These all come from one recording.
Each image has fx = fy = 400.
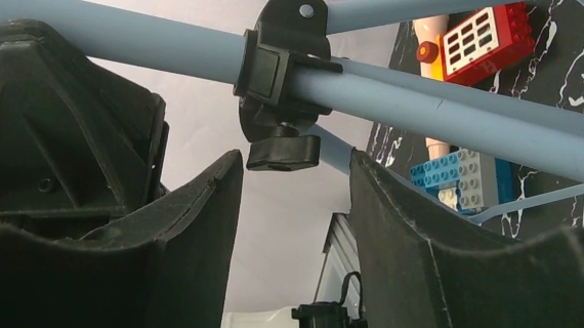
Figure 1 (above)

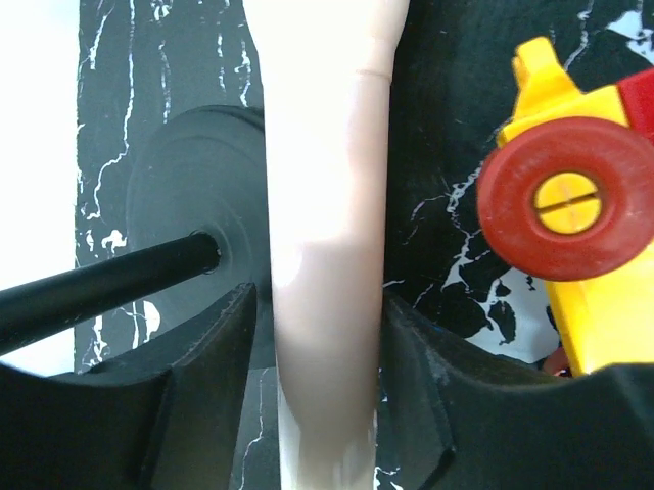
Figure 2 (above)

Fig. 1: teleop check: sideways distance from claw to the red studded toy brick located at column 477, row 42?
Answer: 0.196 metres to the right
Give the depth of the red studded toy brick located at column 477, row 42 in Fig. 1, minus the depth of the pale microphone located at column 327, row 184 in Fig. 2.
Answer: 0.333 metres
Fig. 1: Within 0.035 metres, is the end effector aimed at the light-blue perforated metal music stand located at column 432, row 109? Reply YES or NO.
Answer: NO
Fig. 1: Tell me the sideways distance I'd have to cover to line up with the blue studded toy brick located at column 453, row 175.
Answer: 0.166 metres to the right
